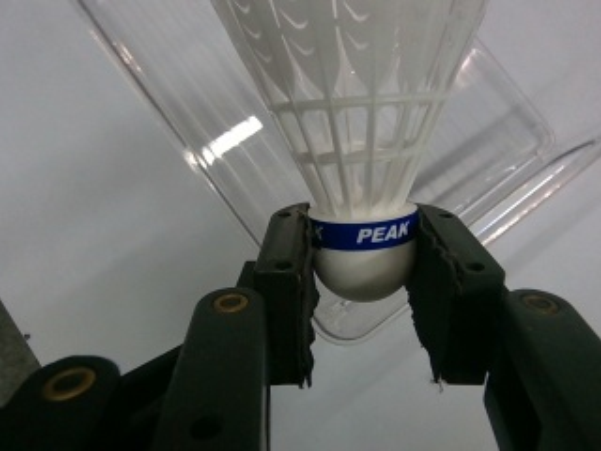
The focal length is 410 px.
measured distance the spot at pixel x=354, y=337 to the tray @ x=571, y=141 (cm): 15
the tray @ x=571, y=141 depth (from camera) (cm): 20
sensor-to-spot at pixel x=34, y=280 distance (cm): 19
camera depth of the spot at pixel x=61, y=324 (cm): 19
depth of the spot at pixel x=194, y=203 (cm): 20
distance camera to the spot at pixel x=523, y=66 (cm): 21
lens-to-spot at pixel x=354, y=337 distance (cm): 19
